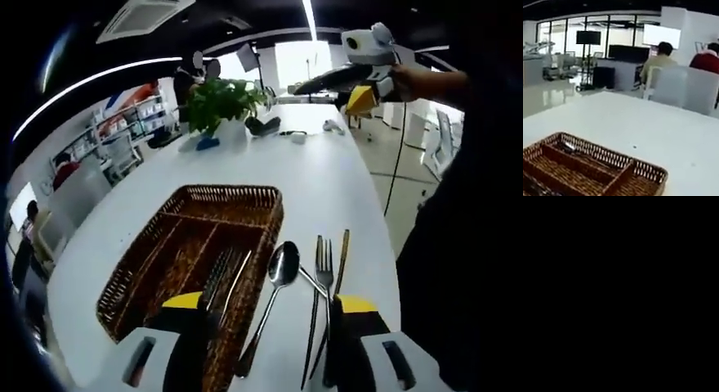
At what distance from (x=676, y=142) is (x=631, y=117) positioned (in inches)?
10.44

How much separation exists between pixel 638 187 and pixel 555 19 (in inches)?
267.45

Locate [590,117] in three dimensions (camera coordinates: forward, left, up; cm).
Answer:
(81.6, 13.5, -8.7)

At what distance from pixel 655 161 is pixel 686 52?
499.2 cm

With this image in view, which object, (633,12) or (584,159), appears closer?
(584,159)

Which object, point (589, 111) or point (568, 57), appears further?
point (568, 57)

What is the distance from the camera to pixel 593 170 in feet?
1.331

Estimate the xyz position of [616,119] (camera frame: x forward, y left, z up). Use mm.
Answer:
(818, 21, -95)

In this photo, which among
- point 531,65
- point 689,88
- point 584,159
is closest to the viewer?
point 584,159

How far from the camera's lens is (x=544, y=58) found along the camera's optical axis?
535.3cm

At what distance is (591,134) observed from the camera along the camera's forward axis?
65.6cm

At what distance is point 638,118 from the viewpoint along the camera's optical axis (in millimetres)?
863

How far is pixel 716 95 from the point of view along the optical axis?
44.04 inches

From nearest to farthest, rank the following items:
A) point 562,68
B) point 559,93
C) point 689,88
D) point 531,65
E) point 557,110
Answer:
point 557,110 < point 689,88 < point 559,93 < point 531,65 < point 562,68

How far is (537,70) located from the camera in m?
4.987

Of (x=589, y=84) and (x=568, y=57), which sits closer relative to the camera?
(x=589, y=84)

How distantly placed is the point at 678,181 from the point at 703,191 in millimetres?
80

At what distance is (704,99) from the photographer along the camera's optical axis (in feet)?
3.774

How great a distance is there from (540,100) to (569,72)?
2.217 meters

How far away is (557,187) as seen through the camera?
13.76 inches

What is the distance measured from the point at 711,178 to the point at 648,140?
269 mm

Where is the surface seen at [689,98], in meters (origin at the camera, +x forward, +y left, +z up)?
(1.199, -0.459, 0.010)

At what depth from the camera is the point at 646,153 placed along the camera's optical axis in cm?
57.2
